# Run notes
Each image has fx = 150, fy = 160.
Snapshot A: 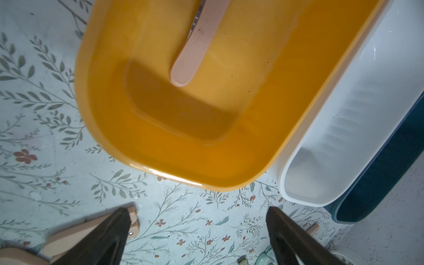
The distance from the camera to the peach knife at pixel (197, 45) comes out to 13.2 cm.
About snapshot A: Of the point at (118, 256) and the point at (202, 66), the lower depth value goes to the point at (118, 256).
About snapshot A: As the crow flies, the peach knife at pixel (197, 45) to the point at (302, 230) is 14.0 cm.
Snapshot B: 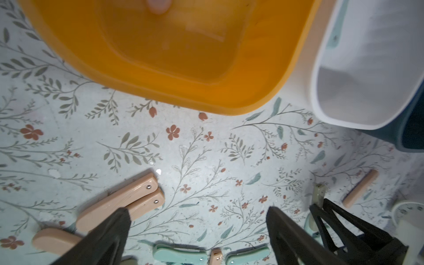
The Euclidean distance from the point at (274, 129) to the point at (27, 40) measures 26.4 cm.
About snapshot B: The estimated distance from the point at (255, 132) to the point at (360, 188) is 30.4 cm.
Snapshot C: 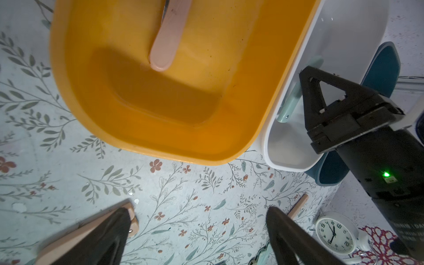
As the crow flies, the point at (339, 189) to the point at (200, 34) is 77.0 cm.
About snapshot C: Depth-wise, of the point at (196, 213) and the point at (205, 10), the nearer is the point at (205, 10).
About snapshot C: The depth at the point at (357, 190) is 55.2 cm.
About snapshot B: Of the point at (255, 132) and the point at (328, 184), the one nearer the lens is the point at (255, 132).
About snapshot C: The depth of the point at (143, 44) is 13.8 cm.
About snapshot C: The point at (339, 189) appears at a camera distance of 59.2 cm.
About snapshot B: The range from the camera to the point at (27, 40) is 11.7 cm.
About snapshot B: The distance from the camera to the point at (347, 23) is 17.4 cm.
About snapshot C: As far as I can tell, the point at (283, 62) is 14.2 cm from the camera.
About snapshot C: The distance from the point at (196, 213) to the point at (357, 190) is 66.7 cm.
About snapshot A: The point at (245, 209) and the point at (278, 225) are 20.8 cm apart.
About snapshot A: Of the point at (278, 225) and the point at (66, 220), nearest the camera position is the point at (278, 225).
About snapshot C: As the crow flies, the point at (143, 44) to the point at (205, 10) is 7.1 cm.
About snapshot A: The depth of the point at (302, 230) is 6.7 cm.
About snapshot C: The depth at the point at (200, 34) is 15.7 cm.
